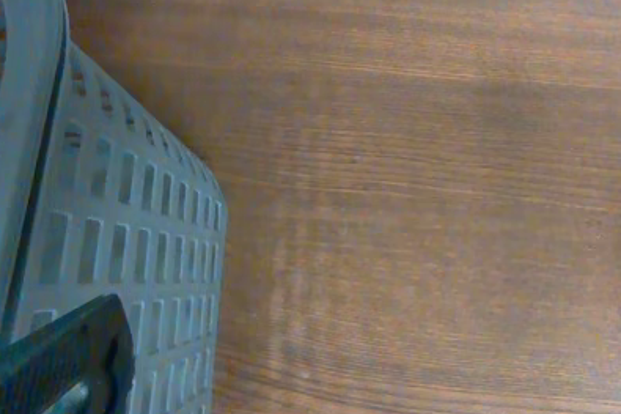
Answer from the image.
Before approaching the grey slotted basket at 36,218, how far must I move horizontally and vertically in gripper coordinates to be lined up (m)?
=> The in-plane displacement from the gripper axis to the grey slotted basket at 36,218 amounts to 0.116 m to the left and 0.026 m down.
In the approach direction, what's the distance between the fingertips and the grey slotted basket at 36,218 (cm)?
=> Around 6.9 cm forward.
